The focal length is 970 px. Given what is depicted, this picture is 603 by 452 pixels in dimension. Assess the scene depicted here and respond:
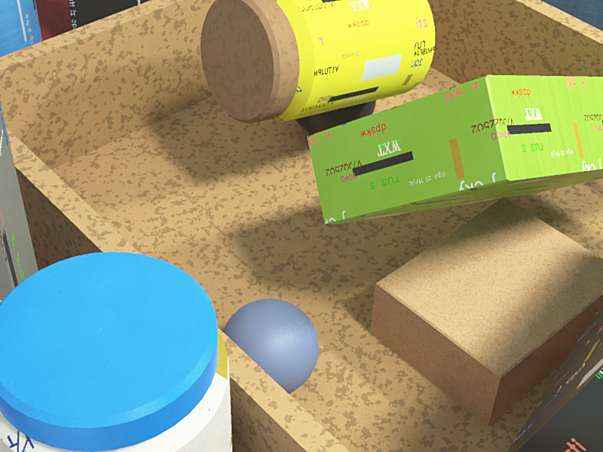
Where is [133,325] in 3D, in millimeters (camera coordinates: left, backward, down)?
(49, -285, 29)

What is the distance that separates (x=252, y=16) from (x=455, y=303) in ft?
0.51

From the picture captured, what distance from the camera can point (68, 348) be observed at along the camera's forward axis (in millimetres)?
278

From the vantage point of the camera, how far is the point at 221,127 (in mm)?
572

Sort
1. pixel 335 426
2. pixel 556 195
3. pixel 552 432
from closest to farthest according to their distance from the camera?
pixel 552 432 → pixel 335 426 → pixel 556 195

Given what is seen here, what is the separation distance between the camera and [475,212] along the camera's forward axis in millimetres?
522

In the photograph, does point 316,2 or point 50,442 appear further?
point 316,2

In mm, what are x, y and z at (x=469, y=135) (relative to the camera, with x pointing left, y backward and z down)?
(-60, -347, -32)

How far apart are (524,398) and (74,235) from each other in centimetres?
20.9

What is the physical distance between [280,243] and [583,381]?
0.749ft

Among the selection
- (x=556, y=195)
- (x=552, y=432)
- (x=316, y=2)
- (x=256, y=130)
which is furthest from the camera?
(x=256, y=130)

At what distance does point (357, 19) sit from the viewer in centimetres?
45.5

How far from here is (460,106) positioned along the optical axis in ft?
1.14

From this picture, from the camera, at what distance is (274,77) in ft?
1.42

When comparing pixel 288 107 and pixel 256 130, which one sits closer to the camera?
pixel 288 107

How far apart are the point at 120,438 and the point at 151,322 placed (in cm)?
3.7

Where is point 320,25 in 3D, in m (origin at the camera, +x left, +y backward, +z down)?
(-0.009, -0.442, -0.091)

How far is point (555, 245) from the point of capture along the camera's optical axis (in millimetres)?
453

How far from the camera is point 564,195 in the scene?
53.4cm

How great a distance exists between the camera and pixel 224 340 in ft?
1.17

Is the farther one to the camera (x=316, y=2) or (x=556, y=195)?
(x=556, y=195)

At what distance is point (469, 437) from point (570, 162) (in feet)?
0.41

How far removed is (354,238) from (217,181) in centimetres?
8.6
